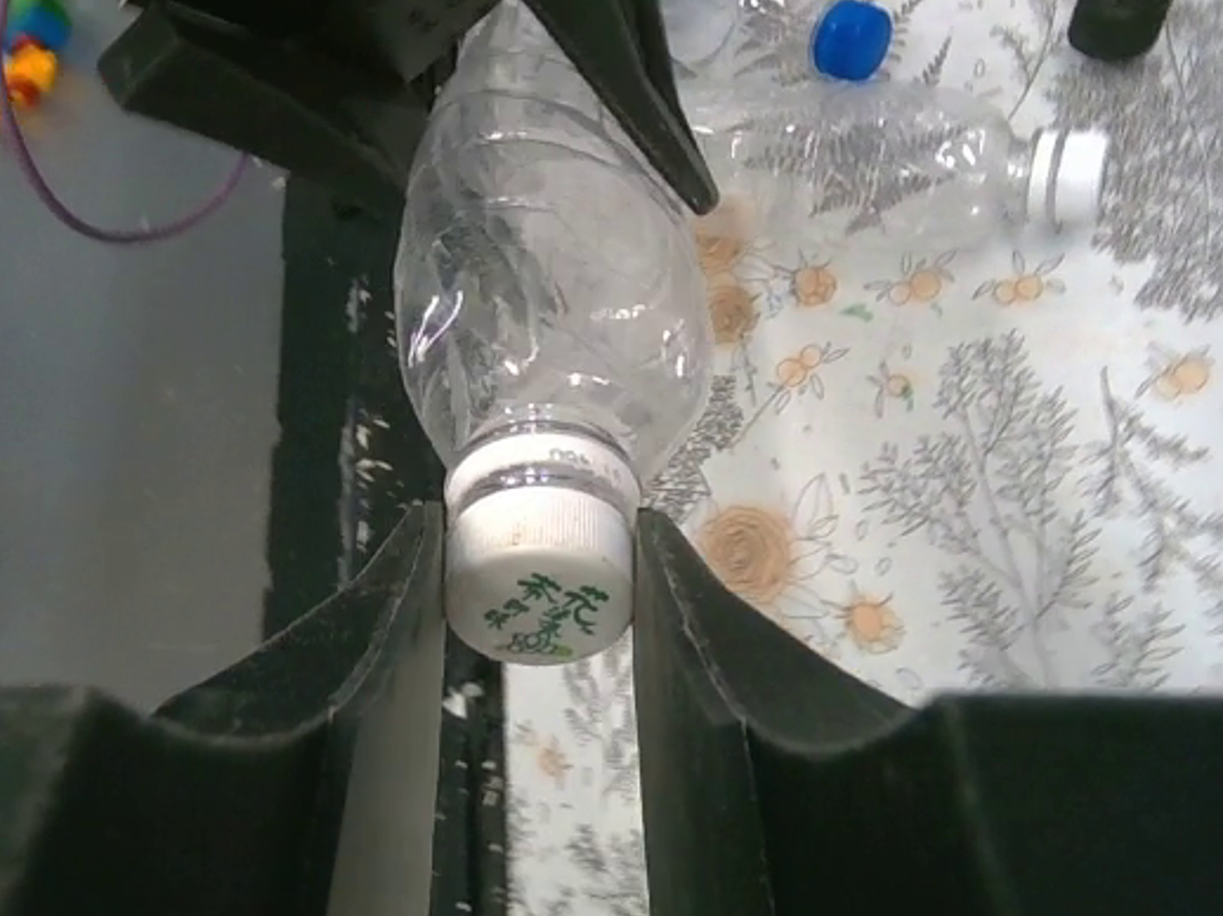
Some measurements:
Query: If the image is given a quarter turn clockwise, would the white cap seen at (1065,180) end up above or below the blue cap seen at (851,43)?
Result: Below
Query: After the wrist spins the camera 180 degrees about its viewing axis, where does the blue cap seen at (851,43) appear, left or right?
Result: Left
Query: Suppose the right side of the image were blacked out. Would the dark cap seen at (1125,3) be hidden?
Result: Yes
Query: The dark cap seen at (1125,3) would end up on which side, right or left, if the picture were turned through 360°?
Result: Right
